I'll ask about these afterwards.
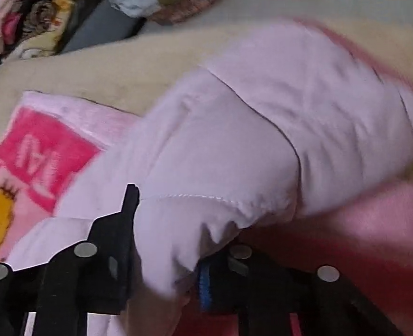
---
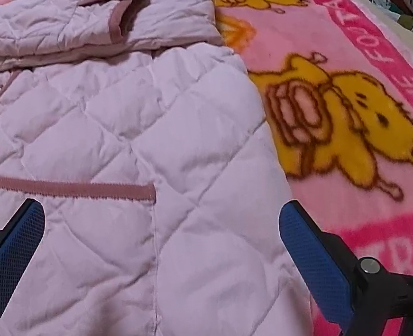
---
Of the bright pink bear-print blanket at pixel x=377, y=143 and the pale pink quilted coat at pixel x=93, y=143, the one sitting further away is the bright pink bear-print blanket.
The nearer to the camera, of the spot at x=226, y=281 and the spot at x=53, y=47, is the spot at x=226, y=281.
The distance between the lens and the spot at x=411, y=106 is 0.288 metres.
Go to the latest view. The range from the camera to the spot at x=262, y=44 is 0.365 metres.
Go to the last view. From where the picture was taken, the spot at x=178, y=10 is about 0.334 metres away.
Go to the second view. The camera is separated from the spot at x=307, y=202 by 0.220 metres.
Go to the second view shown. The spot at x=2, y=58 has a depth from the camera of 0.283 metres.
